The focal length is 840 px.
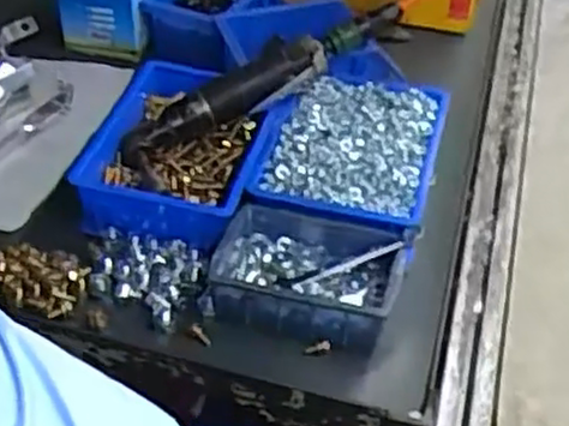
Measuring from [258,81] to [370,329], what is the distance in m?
0.279

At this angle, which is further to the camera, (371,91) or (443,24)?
(443,24)

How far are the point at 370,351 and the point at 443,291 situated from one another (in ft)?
0.387

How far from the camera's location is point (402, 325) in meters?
0.685

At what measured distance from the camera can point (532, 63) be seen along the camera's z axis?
104.5 centimetres

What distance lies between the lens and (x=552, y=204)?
851 mm

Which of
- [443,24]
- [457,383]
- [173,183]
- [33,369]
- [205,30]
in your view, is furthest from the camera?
[443,24]

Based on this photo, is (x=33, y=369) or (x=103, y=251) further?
(x=103, y=251)

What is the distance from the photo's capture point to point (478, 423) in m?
0.629

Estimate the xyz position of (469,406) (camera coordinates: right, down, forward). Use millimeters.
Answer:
(140, 146, 644)

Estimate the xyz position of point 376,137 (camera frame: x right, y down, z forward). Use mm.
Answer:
(83, -68, 776)

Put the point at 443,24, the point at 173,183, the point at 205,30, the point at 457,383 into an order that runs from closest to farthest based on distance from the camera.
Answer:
the point at 457,383, the point at 173,183, the point at 205,30, the point at 443,24

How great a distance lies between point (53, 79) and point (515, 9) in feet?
1.909

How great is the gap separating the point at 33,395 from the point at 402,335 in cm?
46.3

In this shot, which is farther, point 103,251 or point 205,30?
point 205,30

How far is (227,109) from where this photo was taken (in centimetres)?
80.9

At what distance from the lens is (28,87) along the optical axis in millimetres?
873

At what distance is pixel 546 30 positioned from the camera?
109.8cm

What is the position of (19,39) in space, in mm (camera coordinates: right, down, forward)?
(-302, -199, 949)

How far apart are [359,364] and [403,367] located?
34 mm

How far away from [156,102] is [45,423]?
0.630 metres

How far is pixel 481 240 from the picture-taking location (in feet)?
2.618

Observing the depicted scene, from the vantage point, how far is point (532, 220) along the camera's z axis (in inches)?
32.69
